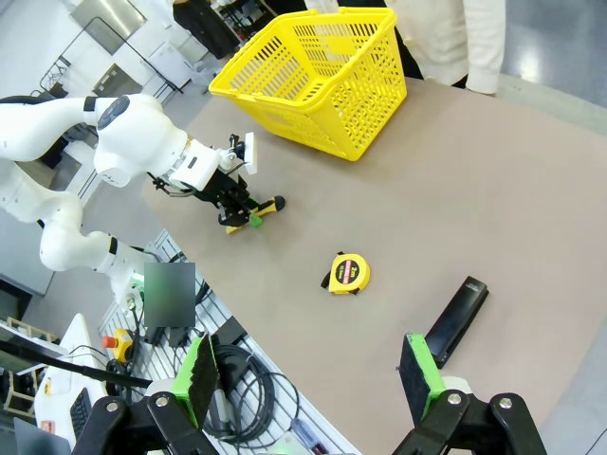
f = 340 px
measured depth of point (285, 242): 62 centimetres
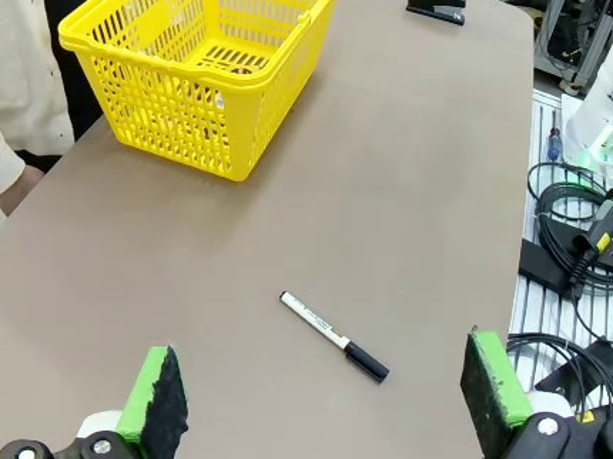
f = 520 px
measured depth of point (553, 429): 9 centimetres
